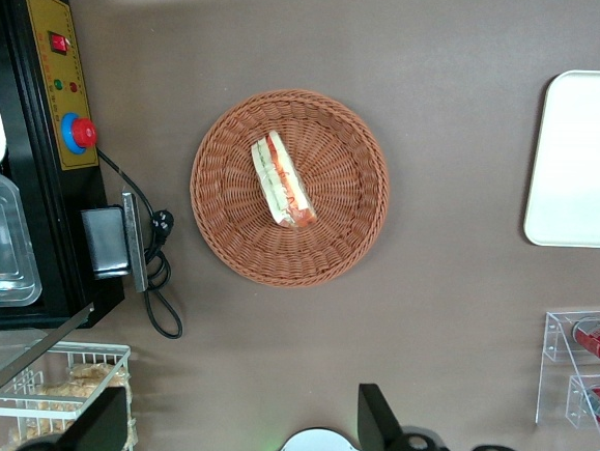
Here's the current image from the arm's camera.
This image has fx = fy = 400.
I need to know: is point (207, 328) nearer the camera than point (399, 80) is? no
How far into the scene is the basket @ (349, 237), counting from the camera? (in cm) ~62.9cm
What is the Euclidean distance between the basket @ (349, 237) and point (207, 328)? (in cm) ~29.7cm
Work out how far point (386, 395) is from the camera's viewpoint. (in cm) ~71.4cm
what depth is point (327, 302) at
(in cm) ~68.3cm
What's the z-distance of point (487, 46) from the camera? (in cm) ~59.1cm
